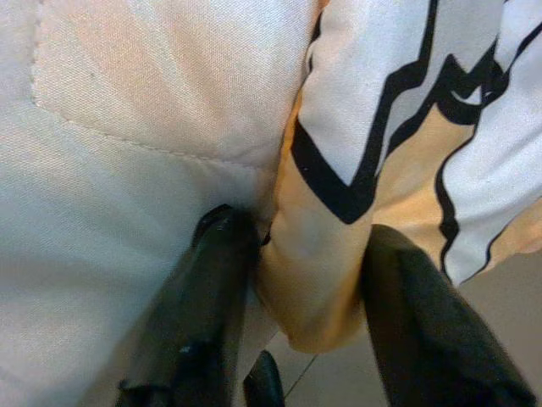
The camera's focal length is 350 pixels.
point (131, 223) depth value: 7.8 centimetres
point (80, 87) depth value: 6.4 centimetres
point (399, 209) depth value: 11.2 centimetres
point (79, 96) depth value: 6.5 centimetres
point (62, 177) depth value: 6.8 centimetres
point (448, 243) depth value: 12.7 centimetres
